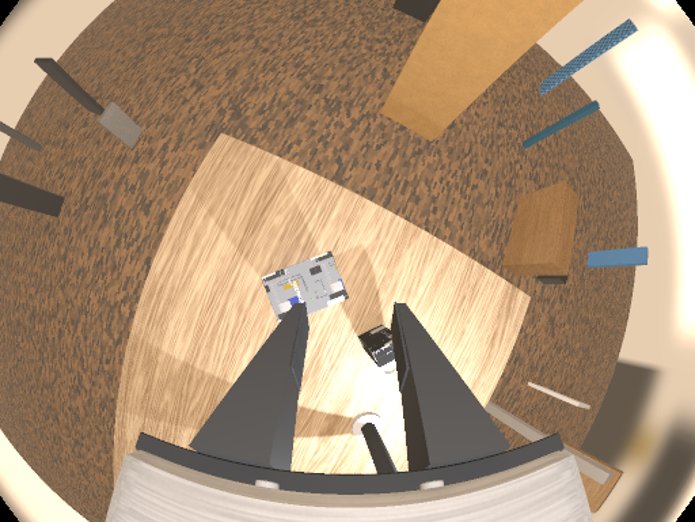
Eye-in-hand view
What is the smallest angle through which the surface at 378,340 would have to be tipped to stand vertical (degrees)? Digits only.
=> 1
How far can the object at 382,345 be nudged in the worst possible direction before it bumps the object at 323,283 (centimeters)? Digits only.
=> 13.1
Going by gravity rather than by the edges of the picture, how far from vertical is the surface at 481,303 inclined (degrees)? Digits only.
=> 90
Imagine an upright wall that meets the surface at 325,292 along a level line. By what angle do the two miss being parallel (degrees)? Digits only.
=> 90
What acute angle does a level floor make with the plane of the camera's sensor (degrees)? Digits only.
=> 10
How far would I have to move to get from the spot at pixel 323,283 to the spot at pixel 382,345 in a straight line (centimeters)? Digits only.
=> 19.4
